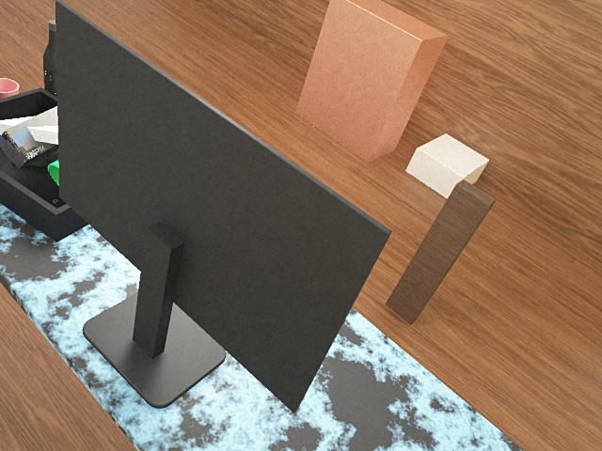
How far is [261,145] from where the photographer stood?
0.568 metres

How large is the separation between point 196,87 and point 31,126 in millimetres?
2682

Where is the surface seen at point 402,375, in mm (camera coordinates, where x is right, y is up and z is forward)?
(205, -304, 1017)

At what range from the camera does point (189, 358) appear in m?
0.897

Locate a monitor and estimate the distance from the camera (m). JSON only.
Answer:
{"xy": [206, 230], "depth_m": 0.688}

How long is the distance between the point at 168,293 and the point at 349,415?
401 mm

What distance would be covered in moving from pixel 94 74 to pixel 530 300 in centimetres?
273.7

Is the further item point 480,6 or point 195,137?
point 480,6

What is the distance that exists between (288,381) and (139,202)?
34.6 cm

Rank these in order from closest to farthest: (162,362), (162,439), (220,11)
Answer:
(162,439) → (162,362) → (220,11)

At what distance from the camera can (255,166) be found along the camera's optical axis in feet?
1.922

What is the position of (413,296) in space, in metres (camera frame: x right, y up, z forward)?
(0.525, -0.331, 2.347)

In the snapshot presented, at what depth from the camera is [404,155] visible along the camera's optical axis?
3749 millimetres

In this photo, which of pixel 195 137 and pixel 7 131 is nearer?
pixel 195 137

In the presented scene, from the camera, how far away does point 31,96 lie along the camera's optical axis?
126.6 centimetres

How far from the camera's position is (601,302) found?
9.937 feet

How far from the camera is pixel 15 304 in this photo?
1.907 m

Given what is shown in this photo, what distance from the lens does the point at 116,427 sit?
65.85 inches
